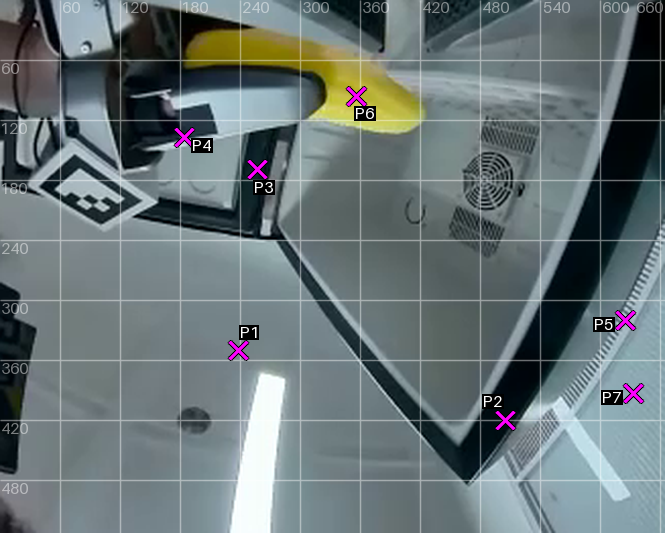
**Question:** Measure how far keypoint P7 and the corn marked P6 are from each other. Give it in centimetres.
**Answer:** 129 centimeters

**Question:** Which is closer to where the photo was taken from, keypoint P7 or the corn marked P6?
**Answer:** the corn marked P6

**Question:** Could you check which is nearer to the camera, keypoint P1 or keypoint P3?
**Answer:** keypoint P3

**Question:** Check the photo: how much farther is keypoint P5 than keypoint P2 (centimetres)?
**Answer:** 64 centimeters

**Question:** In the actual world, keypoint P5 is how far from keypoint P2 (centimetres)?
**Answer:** 113 centimeters

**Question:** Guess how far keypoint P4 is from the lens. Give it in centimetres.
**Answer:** 15 centimeters

